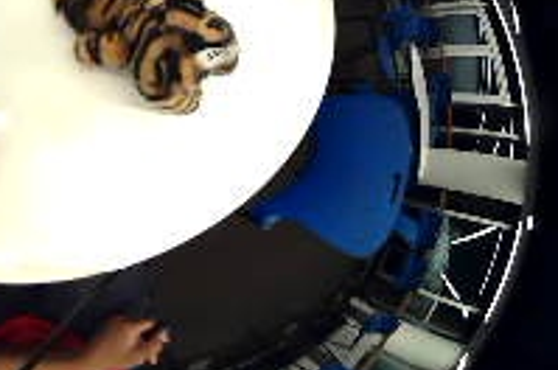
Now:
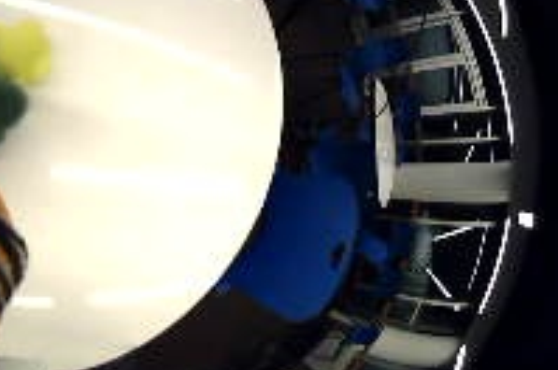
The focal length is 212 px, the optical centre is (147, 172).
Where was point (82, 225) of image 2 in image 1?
hidden
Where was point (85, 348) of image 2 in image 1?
[131, 202]
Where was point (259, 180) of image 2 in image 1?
[328, 48]
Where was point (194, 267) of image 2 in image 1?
[275, 114]
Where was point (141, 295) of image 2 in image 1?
[217, 126]
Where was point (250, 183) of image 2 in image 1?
[321, 46]
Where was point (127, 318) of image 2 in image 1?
[197, 158]
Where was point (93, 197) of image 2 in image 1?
out of view
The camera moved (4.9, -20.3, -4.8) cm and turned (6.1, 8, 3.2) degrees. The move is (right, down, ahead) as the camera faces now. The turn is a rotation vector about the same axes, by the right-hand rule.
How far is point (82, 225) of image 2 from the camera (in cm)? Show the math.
Match in image 1: hidden, so can't triangulate
Depth ≈ 23.3 cm
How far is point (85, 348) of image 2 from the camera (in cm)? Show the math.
Match in image 1: (131, 202)
Lens distortion: too large to triangulate
Depth ≈ 23.9 cm
